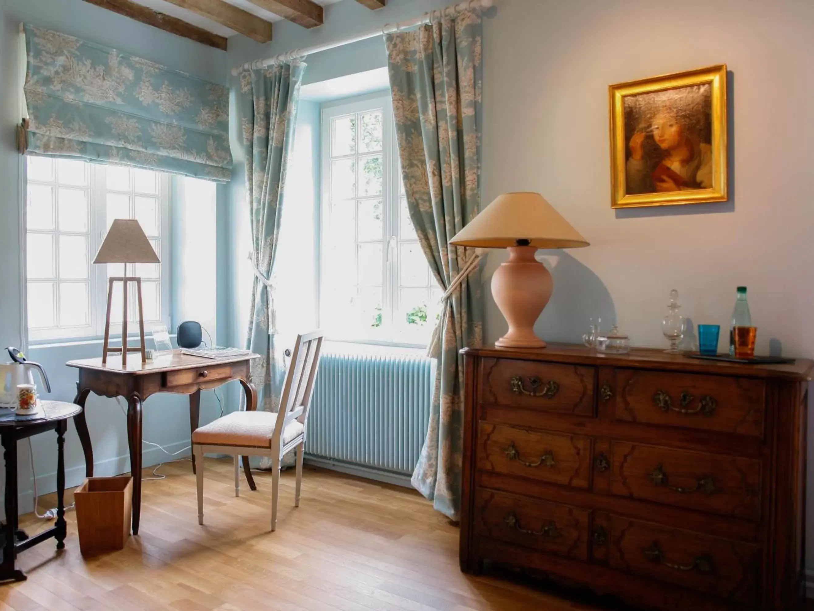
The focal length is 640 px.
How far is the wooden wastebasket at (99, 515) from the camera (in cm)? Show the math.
Edges: (103, 476), (103, 553)
Real size ~ 32.6 cm
Size in pixels = 553 - 476 = 77 px
Distance = focal length * real size / size in pixels = 640 * 32.6 / 77 = 271.0 cm
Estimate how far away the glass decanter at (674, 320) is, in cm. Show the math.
Edges: (676, 289), (670, 351)
Real size ~ 23.9 cm
Size in pixels = sqrt((676 - 670)**2 + (351 - 289)**2) = 62 px
Distance = focal length * real size / size in pixels = 640 * 23.9 / 62 = 246.7 cm
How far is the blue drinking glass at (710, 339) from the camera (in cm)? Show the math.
Edges: (708, 324), (708, 355)
Real size ~ 11.4 cm
Size in pixels = 355 - 324 = 31 px
Distance = focal length * real size / size in pixels = 640 * 11.4 / 31 = 235.4 cm
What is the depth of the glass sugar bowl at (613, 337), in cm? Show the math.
Edges: (596, 340), (629, 340)
Real size ~ 12.7 cm
Size in pixels = 629 - 596 = 33 px
Distance = focal length * real size / size in pixels = 640 * 12.7 / 33 = 246.3 cm
